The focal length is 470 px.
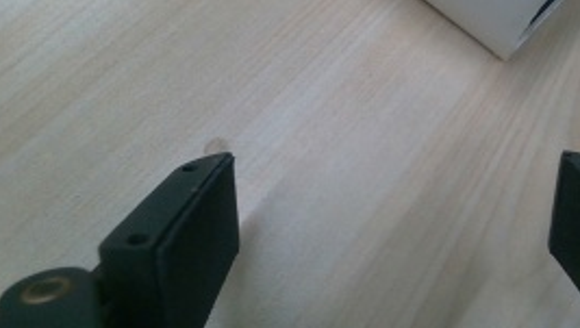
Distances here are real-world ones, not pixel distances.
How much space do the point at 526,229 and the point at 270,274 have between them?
68 millimetres

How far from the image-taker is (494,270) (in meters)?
0.114

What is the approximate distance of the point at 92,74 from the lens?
0.136 metres

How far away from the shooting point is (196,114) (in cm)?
13.1

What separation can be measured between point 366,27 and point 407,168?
1.88 inches

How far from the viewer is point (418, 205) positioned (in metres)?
0.121

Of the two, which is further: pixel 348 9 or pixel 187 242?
pixel 348 9

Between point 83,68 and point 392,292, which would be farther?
point 83,68

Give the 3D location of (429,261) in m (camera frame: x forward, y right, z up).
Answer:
(0.115, 0.035, -0.025)

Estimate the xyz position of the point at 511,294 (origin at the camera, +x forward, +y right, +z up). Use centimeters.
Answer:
(11.2, 5.5, -3.3)

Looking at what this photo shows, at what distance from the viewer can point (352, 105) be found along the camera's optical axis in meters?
0.132

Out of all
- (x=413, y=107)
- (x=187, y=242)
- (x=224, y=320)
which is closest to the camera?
(x=187, y=242)

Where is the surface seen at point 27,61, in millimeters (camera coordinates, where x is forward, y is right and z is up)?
(138, -71, 28)

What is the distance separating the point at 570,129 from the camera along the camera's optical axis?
0.130m

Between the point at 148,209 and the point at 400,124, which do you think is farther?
the point at 400,124

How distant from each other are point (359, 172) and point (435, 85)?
37 millimetres

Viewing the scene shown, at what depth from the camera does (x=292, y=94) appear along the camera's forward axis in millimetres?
134

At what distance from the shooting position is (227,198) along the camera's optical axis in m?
0.091

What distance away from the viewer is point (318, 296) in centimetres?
11.3

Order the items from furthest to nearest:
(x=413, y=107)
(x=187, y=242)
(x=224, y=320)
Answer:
1. (x=413, y=107)
2. (x=224, y=320)
3. (x=187, y=242)

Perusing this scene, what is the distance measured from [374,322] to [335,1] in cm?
9.6

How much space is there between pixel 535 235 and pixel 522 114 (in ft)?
0.121
